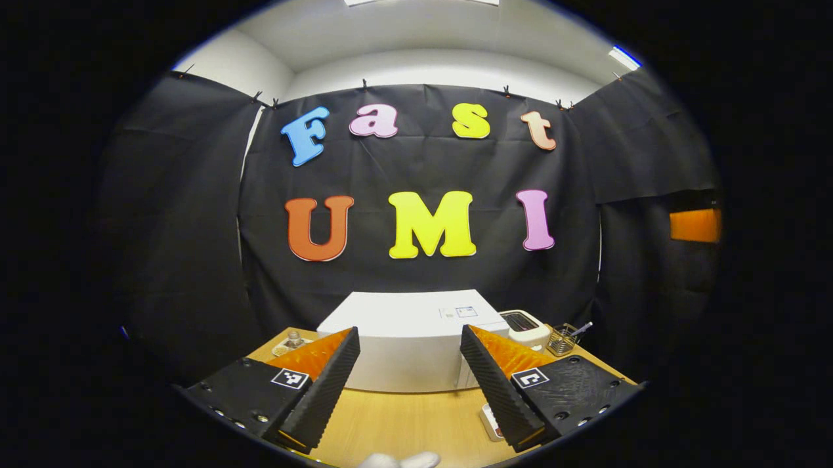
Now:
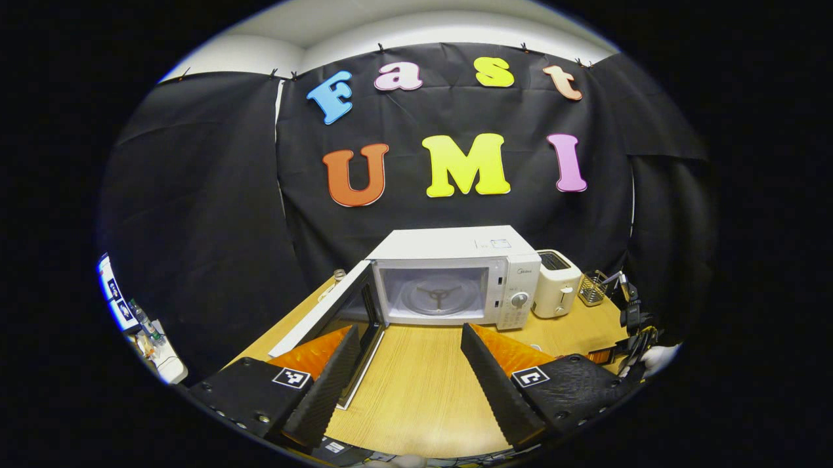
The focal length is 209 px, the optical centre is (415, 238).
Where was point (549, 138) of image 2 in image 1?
[519, 195]
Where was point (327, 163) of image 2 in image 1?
[289, 210]
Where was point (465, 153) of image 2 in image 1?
[432, 212]
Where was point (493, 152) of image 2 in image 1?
[460, 212]
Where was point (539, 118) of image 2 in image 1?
[510, 173]
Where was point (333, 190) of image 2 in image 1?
[293, 241]
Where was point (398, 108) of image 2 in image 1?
[368, 157]
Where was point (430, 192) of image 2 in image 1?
[393, 253]
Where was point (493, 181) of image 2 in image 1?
[458, 243]
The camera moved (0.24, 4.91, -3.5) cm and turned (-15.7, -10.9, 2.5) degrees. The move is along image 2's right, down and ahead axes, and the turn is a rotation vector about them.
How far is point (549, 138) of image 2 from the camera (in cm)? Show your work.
In image 1: (519, 195)
Lens distortion: too large to triangulate
Depth by eye ≈ 65.8 cm
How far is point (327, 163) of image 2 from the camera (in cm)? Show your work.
In image 1: (289, 210)
Lens distortion: too large to triangulate
Depth by eye ≈ 81.3 cm
